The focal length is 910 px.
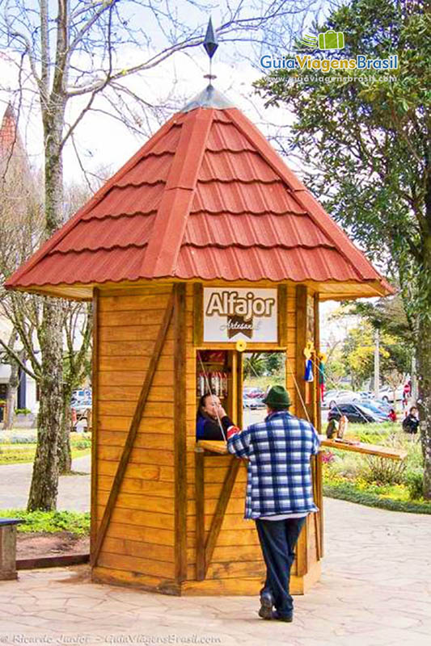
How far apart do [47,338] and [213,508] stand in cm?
550

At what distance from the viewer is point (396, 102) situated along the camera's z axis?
1318 centimetres

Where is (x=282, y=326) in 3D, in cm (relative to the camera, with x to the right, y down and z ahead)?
(60, 3, 815)

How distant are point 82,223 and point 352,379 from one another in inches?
2078

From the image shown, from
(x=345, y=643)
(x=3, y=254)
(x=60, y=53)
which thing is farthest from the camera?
(x=3, y=254)

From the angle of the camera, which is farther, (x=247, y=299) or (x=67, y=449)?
(x=67, y=449)

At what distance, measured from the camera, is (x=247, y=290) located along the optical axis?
8.07m

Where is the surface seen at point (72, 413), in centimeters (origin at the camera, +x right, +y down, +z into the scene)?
(-574, 362, 3650)

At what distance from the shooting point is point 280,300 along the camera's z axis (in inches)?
320

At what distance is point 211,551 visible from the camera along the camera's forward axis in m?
7.84

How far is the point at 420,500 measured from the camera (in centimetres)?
1526

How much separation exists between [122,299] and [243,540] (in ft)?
7.96

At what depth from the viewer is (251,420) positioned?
95.3ft

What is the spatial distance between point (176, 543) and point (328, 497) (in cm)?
964

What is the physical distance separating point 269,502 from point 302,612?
1086 mm

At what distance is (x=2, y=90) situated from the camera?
11.6 m

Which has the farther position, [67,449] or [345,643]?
[67,449]

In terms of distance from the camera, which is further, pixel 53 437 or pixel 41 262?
pixel 53 437

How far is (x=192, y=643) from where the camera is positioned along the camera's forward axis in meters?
6.21

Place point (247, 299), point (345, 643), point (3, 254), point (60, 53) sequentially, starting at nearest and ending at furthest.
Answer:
point (345, 643) < point (247, 299) < point (60, 53) < point (3, 254)

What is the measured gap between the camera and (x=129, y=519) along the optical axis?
8.14m

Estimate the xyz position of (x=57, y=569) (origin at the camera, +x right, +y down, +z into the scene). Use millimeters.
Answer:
(-1579, 2473, 9109)

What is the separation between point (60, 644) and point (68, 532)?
16.1 ft
